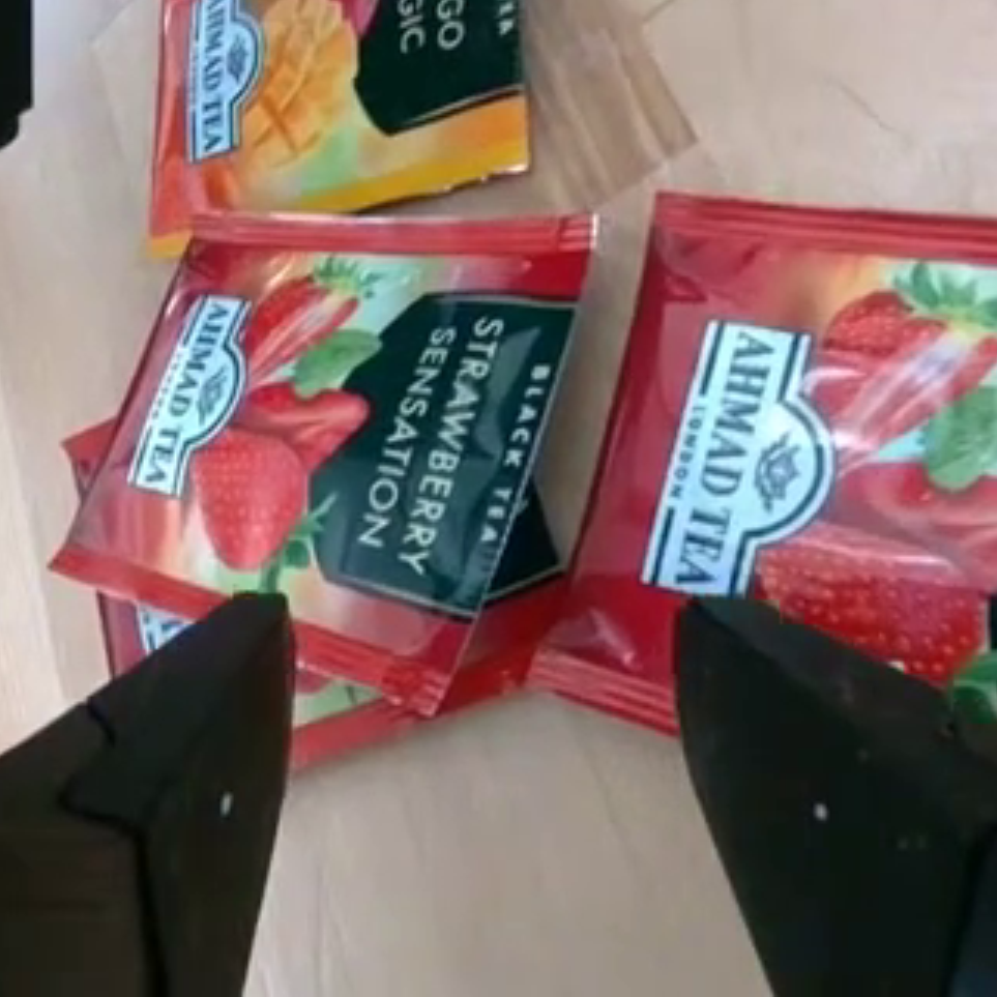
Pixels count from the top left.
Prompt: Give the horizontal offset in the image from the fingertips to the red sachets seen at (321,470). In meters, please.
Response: left 0.020 m

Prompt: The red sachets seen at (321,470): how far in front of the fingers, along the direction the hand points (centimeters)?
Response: 3.5 cm

